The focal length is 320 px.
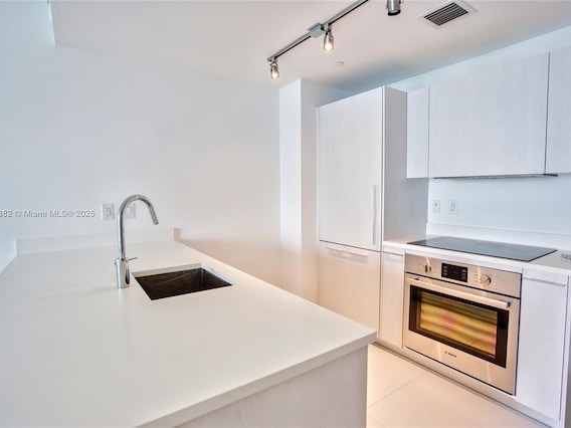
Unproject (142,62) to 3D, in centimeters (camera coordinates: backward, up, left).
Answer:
(-237, 112, 106)

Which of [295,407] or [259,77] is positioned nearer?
[295,407]

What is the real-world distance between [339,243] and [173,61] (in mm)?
1954

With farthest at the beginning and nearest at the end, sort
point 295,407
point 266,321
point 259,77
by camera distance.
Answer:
1. point 259,77
2. point 266,321
3. point 295,407

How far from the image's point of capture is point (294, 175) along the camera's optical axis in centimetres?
297

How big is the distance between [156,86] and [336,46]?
53.7 inches

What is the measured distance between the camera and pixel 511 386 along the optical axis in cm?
174

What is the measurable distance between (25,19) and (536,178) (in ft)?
11.2

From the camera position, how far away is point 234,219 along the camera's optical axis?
2.87m

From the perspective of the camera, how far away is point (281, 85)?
118 inches

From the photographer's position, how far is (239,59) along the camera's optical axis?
2361 mm

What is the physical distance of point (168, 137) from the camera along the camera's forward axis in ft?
8.22

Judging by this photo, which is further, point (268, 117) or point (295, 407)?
point (268, 117)

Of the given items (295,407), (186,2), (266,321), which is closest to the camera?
(295,407)

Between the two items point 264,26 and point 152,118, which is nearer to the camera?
point 264,26

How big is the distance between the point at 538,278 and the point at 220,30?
2237mm

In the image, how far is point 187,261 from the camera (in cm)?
176

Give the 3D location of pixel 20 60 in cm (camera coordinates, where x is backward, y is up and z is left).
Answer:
(-198, 94, 163)

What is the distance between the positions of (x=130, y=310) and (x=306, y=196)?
2.07 m

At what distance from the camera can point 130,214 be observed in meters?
2.38

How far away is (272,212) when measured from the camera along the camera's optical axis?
10.1 feet

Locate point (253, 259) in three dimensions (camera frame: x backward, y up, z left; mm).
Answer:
(-3008, -430, 298)

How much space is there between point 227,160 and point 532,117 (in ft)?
7.09
